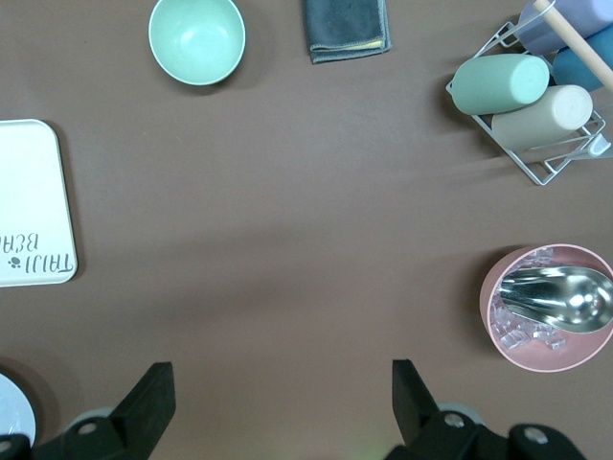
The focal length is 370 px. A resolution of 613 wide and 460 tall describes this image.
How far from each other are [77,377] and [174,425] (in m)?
0.19

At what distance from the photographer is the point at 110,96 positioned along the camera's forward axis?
57.8 centimetres

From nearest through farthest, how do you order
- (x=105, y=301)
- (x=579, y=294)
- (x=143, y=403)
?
(x=143, y=403) → (x=579, y=294) → (x=105, y=301)

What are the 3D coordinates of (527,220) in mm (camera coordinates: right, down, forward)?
(360, -18, 608)

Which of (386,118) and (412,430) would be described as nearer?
(412,430)

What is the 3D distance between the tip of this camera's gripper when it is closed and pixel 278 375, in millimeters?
525

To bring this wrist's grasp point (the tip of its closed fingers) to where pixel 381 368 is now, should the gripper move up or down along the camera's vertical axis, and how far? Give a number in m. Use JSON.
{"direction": "down", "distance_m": 0.180}

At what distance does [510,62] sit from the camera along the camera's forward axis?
0.43 metres

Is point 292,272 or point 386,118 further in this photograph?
point 292,272

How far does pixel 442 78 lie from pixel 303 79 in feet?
0.71

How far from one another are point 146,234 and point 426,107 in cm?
49.8

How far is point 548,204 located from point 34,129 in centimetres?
83.7

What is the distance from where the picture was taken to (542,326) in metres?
0.59

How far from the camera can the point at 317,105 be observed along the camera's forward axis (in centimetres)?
58.0

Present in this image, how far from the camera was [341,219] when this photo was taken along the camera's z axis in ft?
1.99

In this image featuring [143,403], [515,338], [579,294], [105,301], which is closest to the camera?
[143,403]

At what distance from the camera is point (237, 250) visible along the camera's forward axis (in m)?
0.62

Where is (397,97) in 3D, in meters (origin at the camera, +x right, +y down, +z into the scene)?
(0.139, -0.210, 0.578)

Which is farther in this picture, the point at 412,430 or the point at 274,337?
the point at 274,337

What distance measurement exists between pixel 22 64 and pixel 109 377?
1.745 ft

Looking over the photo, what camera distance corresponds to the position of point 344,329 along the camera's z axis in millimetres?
637

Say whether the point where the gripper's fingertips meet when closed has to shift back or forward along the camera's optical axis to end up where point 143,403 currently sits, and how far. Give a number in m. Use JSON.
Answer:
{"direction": "back", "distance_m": 0.044}

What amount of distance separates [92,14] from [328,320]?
0.61 m

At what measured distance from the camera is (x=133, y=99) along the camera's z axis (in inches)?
22.79

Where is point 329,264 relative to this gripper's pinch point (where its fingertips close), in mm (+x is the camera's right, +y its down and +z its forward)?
(44, -4, 456)

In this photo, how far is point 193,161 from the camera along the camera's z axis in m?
0.59

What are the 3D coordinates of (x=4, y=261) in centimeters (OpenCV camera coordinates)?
(-51.2, 5.0, 61.8)
